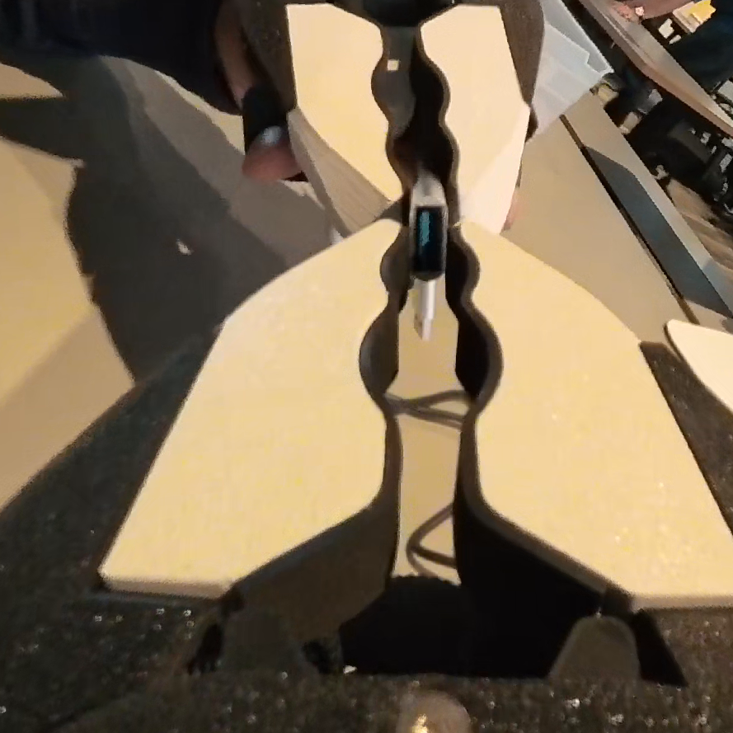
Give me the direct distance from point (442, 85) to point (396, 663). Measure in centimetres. 18.0
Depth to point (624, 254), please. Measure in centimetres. 59.1
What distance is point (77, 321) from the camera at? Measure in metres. 0.243
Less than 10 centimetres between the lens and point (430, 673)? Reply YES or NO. NO.
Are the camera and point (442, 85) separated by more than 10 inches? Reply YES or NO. NO.
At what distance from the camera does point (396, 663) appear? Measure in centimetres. 22.9
